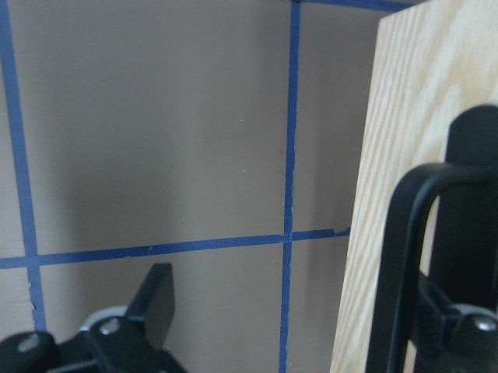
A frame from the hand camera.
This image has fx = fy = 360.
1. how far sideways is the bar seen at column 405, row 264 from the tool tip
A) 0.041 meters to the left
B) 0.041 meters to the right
B
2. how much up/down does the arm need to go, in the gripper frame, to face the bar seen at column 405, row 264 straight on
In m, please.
0.018 meters up.
